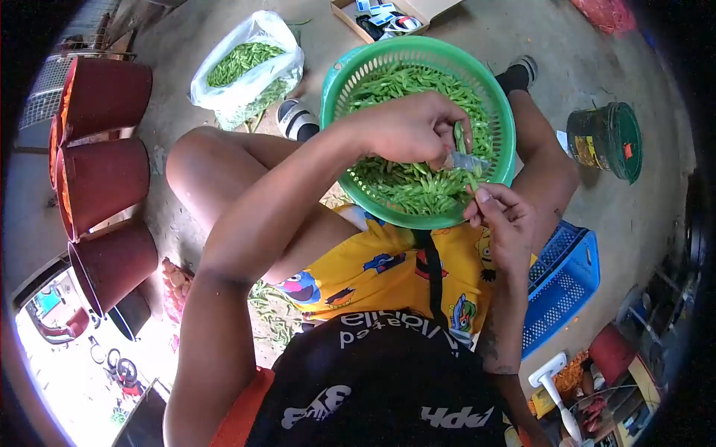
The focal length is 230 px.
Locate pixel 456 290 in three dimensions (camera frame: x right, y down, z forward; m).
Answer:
(0.169, 0.106, 0.347)

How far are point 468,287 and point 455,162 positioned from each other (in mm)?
221

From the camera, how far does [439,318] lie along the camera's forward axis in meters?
0.324

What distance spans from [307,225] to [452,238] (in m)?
0.269

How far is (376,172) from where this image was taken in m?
0.380

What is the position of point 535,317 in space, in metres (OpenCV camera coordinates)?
(0.766, 0.384, 0.692)

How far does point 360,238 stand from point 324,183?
177mm

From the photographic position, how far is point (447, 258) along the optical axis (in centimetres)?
39.8

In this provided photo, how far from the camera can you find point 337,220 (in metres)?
0.397

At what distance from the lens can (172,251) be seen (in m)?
0.909

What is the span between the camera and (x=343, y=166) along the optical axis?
0.740 ft

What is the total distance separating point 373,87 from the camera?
0.350m

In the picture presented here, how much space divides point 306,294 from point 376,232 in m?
0.170

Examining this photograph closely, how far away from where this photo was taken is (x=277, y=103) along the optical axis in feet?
2.201

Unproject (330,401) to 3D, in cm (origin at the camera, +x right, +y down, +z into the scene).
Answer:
(-1.8, 12.9, 13.2)

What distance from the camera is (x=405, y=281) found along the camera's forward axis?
35.5 cm

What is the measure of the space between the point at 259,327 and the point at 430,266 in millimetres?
1008
